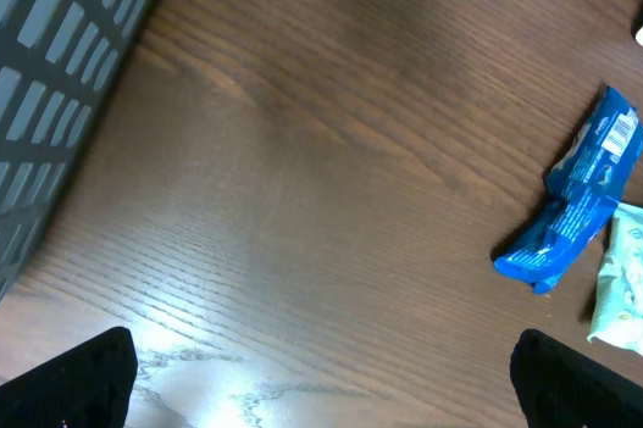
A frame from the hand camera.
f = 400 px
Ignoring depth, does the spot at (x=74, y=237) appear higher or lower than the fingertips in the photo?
Higher.
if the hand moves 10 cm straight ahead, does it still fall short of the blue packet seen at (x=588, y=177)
Yes.
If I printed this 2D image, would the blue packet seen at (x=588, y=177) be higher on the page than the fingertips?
Yes.
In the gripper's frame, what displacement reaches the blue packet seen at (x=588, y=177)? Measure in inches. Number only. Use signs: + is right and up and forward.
[8.0, -1.4, 8.2]
